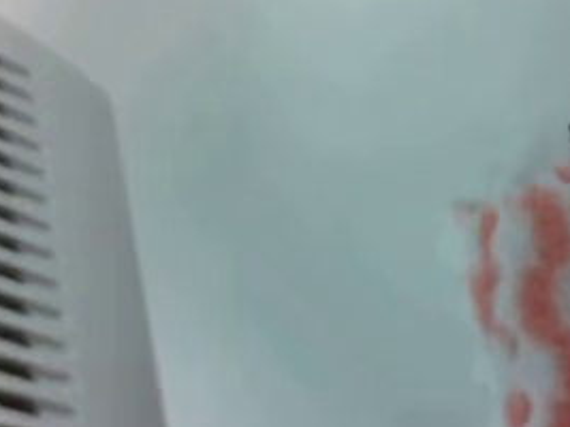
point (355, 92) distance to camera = 0.233 m
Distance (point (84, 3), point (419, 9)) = 0.076 m
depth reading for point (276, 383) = 0.237 m
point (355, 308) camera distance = 0.229 m
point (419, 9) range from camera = 0.227 m
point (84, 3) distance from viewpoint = 0.268 m
